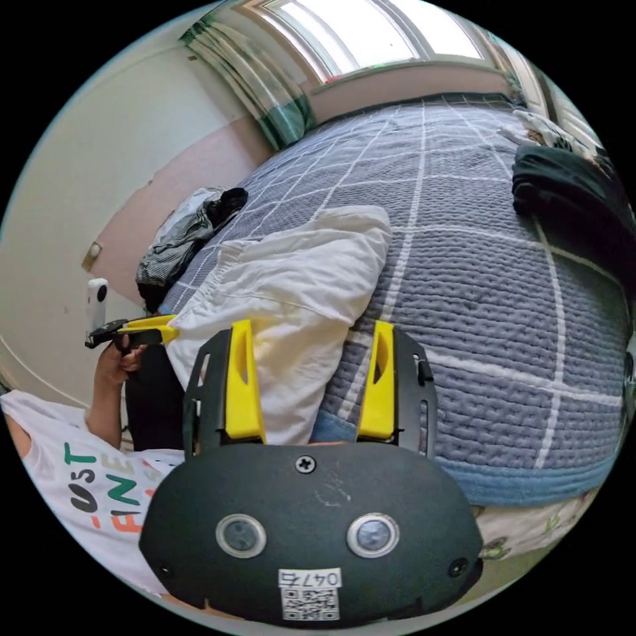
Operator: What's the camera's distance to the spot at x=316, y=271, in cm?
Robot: roughly 15.9cm
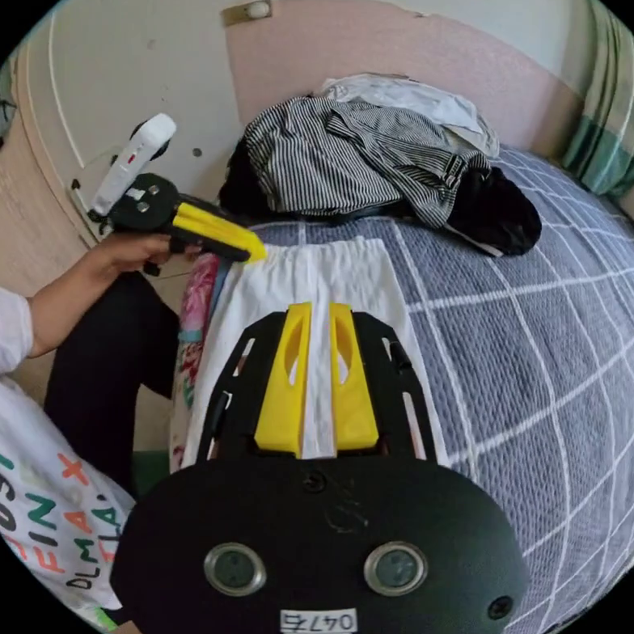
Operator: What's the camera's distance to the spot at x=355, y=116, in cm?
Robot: roughly 30.5cm
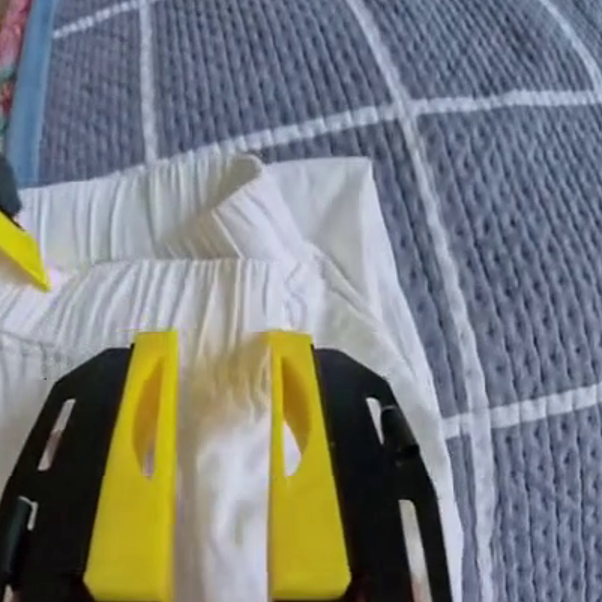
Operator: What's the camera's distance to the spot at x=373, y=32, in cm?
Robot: roughly 26.0cm
